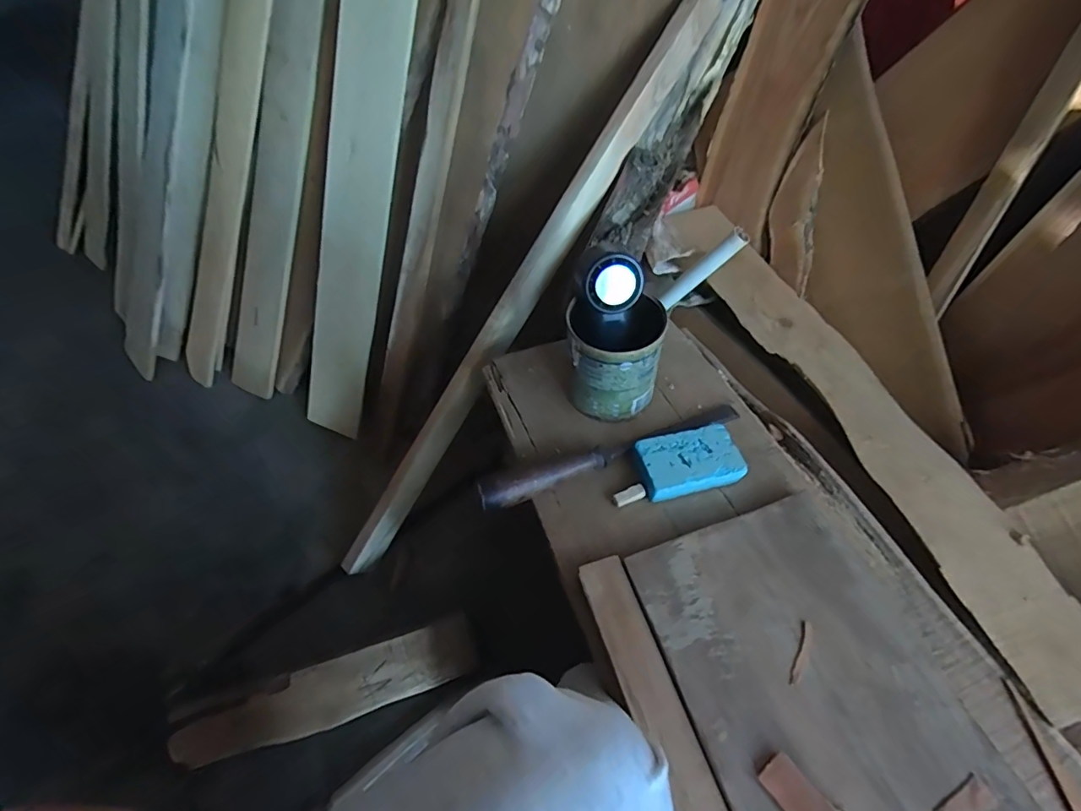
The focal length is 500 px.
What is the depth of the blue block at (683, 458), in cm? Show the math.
Opposite edges: (639, 474), (738, 448)
Physical size ≈ 10.4 cm
Apparent size = √((738 − 639)² + (474 − 448)²) = 102 px
Distance = focal length × physical size ÷ apparent size = 500 × 10.4 ÷ 102 = 51.0 cm
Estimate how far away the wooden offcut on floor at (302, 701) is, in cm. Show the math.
Opposite edges: (167, 748), (474, 644)
Physical size ≈ 41.7 cm
Apparent size = √((474 − 167)² + (748 − 644)²) = 324 px
Distance = focal length × physical size ÷ apparent size = 500 × 41.7 ÷ 324 = 64.4 cm
